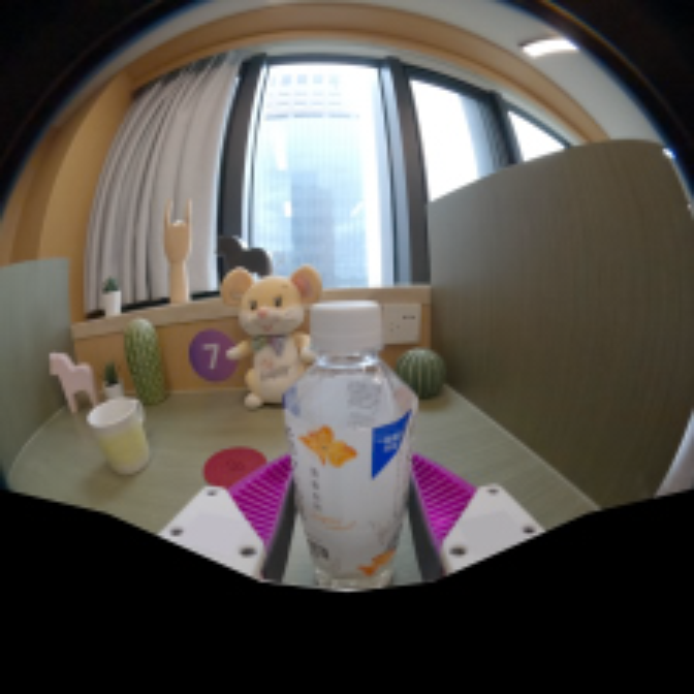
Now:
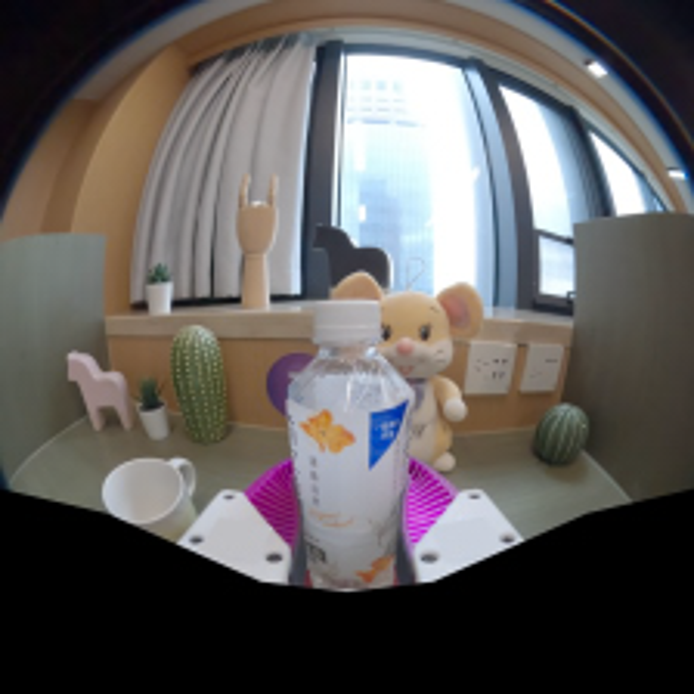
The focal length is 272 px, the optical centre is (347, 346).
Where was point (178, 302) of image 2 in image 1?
[124, 306]
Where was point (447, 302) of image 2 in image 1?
[297, 280]
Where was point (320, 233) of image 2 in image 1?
[221, 243]
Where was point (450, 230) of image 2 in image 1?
[350, 221]
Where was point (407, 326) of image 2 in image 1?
[265, 299]
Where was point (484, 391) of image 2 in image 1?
hidden
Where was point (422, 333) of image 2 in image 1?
[275, 302]
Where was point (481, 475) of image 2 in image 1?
hidden
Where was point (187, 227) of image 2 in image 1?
[127, 244]
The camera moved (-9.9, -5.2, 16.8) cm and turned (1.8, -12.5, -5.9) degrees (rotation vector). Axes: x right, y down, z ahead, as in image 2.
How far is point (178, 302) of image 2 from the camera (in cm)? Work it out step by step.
In image 1: (124, 306)
Lens distortion: too large to triangulate
Estimated depth ≈ 71.3 cm
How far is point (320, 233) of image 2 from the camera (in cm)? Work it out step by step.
In image 1: (221, 243)
Lens distortion: too large to triangulate
Estimated depth ≈ 44.6 cm
